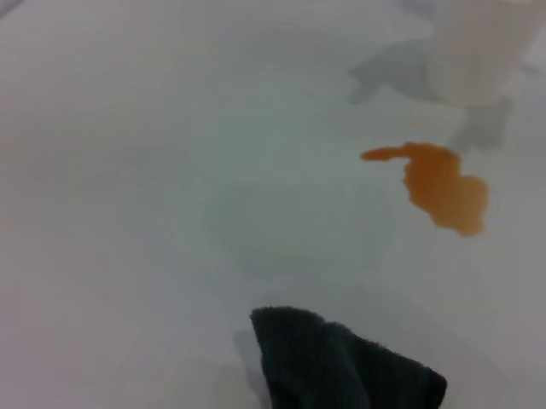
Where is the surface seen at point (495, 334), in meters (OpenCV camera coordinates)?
(0.104, 0.059, 0.240)

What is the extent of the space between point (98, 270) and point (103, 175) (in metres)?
0.064

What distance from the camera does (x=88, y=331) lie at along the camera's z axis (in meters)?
0.231

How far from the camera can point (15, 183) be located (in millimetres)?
285

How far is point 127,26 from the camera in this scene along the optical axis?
1.270ft

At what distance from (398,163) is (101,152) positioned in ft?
0.574

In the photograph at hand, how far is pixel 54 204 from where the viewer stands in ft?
0.906

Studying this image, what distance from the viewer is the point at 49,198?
279mm

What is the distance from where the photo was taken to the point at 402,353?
231 mm

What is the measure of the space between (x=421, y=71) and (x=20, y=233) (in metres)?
0.278

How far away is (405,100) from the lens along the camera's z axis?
34.9 cm

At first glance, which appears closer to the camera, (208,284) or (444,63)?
(208,284)

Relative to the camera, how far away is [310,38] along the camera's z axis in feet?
1.278

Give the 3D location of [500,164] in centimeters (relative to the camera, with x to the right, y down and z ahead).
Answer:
(13.9, -2.6, 31.4)

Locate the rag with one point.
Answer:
(341, 367)

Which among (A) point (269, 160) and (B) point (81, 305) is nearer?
(B) point (81, 305)

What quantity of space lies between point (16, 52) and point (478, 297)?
33.0 centimetres

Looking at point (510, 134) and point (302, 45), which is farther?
point (302, 45)
